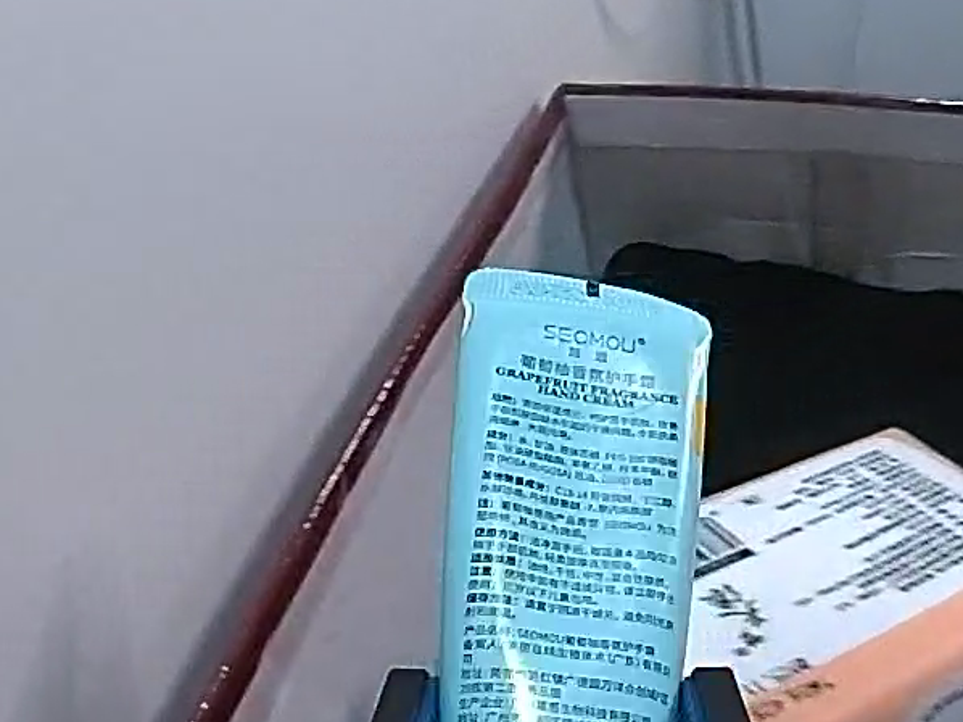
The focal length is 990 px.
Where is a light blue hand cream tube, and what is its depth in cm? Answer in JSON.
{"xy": [575, 377], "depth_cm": 13.5}
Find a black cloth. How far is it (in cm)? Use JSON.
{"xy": [825, 363], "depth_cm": 31.2}
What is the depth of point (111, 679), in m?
0.151
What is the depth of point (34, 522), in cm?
13.2
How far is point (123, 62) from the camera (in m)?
0.136
